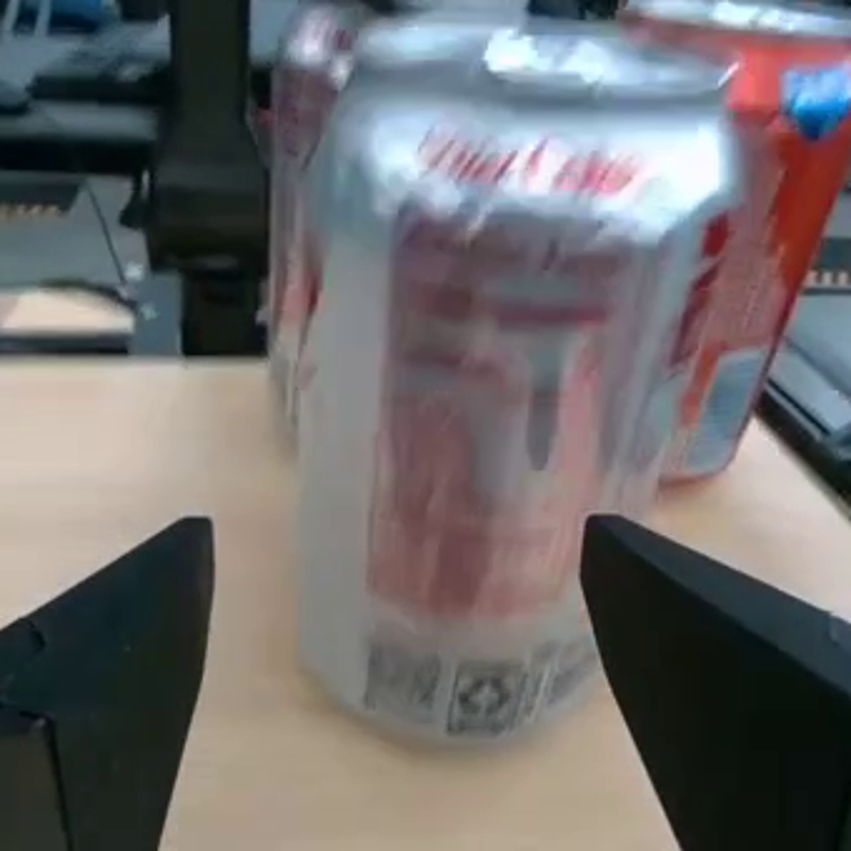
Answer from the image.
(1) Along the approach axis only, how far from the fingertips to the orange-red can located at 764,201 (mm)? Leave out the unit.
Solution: 87
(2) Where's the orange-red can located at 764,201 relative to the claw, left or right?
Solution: right
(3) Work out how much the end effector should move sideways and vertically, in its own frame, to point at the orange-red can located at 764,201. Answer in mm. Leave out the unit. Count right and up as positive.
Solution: 85, 35
